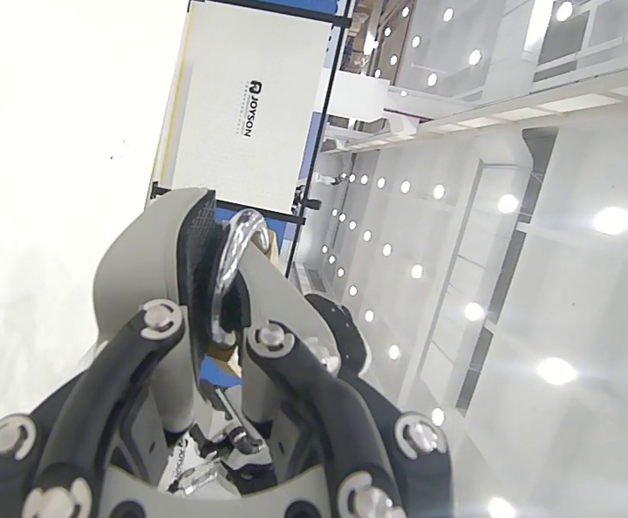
Question: How far is pixel <574, 344> away from pixel <597, 14>? Give it in m. Roughly is fine.
Answer: 5.4

Question: Which sits further from the lens, pixel <176, 23> or pixel <574, 344>?
Answer: pixel <574, 344>

Question: How far is it from pixel <219, 25> over to pixel <98, 139>? Give it in m. Roughly is fine.
Answer: 2.9

Question: Looking at this photo, what's the depth of pixel <475, 406>? Give it in m. Roughly is fine.
Answer: 9.6

